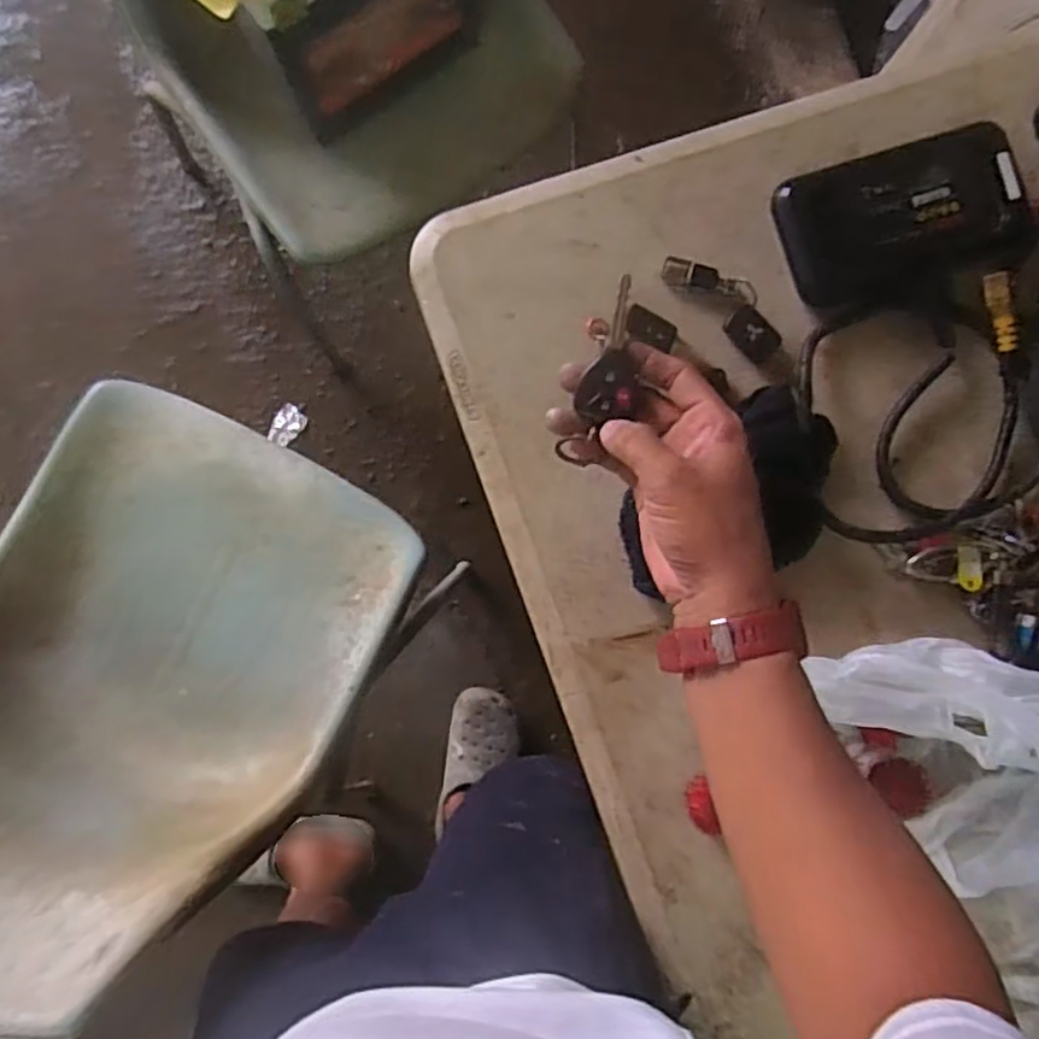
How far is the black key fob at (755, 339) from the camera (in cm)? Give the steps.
Endpoints: (732, 312), (773, 356)
Actual size ≈ 5.2 cm
Size in the image = √((773 - 732)² + (356 - 312)²) = 60 px
Focal length ≈ 790 px
Distance = focal length × actual size / size in the image = 790 × 5.2 / 60 = 68.5 cm
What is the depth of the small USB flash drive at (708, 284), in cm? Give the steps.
Endpoints: (660, 269), (757, 298)
Actual size ≈ 8.7 cm
Size in the image = √((757 - 660)² + (298 - 269)²) = 101 px
Distance = focal length × actual size / size in the image = 790 × 8.7 / 101 = 68.0 cm
